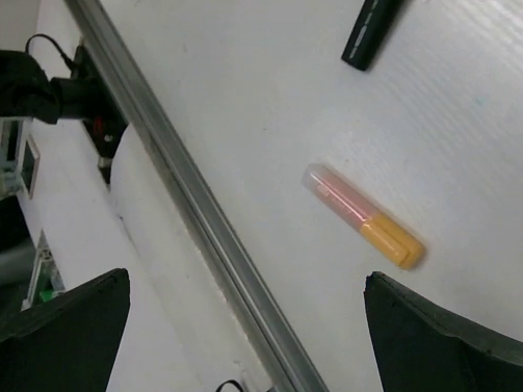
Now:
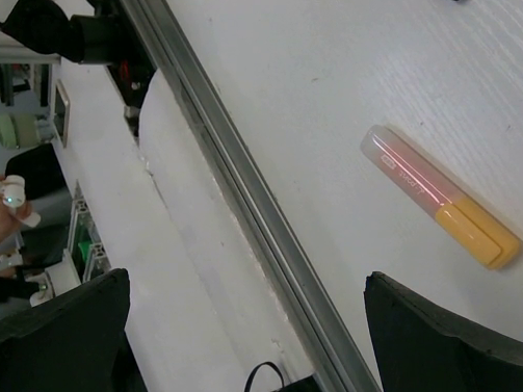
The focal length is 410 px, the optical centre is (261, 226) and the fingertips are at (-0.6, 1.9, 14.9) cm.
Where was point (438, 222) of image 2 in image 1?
[362, 234]
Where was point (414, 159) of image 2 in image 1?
[342, 187]
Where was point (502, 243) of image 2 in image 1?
[408, 247]
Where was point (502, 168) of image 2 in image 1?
[404, 191]
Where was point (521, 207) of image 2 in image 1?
[419, 218]
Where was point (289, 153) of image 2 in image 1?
[245, 190]
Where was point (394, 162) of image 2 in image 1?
[328, 191]
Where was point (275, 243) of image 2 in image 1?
[234, 271]
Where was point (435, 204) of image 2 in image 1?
[359, 221]
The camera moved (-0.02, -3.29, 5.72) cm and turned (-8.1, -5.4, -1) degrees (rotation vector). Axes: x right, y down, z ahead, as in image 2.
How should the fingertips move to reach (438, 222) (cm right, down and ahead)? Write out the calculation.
In image 1: (362, 234)
Lens distortion: small
Corrected for the turn = (362, 234) rotated by (8.1, 5.4, 1) degrees = (405, 177)
Disparity in y = 177 - 222 = -45 px
Pixels from centre = 177 - 226 = -49 px
Depth = (focal length * move down - pixels from centre * move ahead) / disparity = (410 * (-3.29) - (-49) * 5.72) / (-45) = (-1348.9 - (-280.28)) / (-45) = -1068.62 / (-45) = 23.7 cm
Right of the camera = (x - centre x) * depth / focal length = (438 - 261) * 23.7 / 410 = 10.2 cm
Down from the camera = (y - centre y) * depth / focal length = (222 - 226) * 23.7 / 410 = -0.2 cm
From the fingertips = (right, down, depth) - fingertips = (10.2, -0.2, 23.7) - (-0.6, 1.9, 14.9) = (10.8, -2.1, 8.8) cm
Would the fingertips close on that exact spot? no
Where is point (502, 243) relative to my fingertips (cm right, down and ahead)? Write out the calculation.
In image 1: (408, 247)
Lens distortion: small
Corrected for the turn = (408, 247) rotated by (8.1, 5.4, 1) degrees = (454, 192)
Disparity in y = 192 - 243 = -51 px
Pixels from centre = 192 - 226 = -34 px
Depth = (focal length * move down - pixels from centre * move ahead) / disparity = (410 * (-3.29) - (-34) * 5.72) / (-51) = (-1348.9 - (-194.48)) / (-51) = -1154.42 / (-51) = 22.6 cm
Right of the camera: about 13.4 cm
Down from the camera: about 0.9 cm
From the fingertips = (right, down, depth) - fingertips = (13.4, 0.9, 22.6) - (-0.6, 1.9, 14.9) = (14.0, -1.0, 7.7) cm
Would the fingertips close on that exact spot? no
